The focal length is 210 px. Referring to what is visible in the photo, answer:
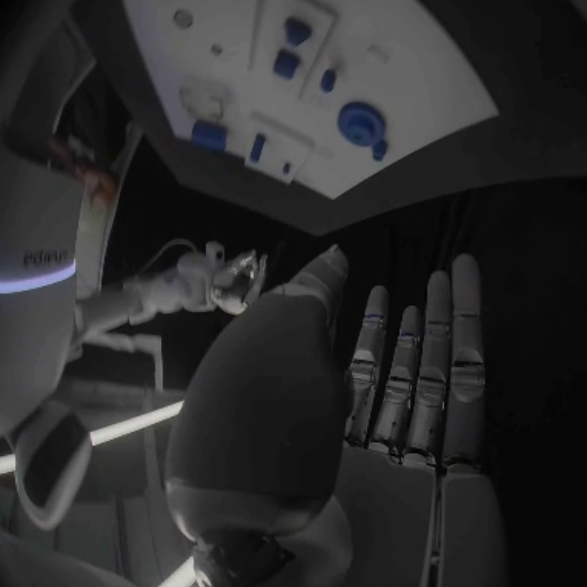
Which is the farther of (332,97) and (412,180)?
(412,180)

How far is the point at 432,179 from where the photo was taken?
27.7 cm

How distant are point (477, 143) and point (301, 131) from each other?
0.240 metres

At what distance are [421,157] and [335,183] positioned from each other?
0.615ft

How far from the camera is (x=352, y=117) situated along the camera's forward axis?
0.219 metres

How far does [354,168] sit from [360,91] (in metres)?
0.153

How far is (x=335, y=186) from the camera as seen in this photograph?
42.0cm

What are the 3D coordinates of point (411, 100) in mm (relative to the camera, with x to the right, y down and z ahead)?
(119, -175, 174)

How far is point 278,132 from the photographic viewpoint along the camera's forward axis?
303mm

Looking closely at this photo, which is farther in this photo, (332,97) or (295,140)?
(295,140)

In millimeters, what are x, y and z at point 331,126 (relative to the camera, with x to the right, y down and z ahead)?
(46, -189, 264)

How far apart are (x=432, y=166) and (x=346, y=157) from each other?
137 mm

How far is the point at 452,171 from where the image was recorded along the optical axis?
0.239 m

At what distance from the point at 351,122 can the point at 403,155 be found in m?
0.096

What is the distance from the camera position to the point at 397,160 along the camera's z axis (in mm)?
275

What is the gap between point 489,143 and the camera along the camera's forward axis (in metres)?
0.160

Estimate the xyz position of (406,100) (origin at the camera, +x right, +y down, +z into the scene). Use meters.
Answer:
(0.115, -0.175, 0.177)

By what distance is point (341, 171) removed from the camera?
36.2cm

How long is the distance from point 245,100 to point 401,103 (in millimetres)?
199

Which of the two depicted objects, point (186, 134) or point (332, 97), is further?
point (186, 134)

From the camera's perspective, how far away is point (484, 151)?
0.173 meters
